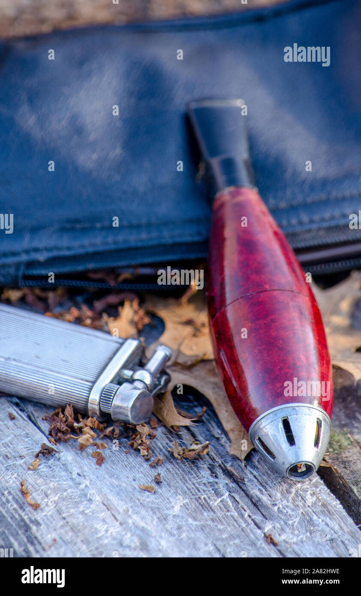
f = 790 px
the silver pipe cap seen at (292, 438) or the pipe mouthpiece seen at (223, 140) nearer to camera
The silver pipe cap
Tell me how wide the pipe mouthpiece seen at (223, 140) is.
1.8 centimetres
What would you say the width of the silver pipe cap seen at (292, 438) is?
2.2 centimetres
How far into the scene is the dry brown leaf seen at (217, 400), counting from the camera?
25.3 centimetres
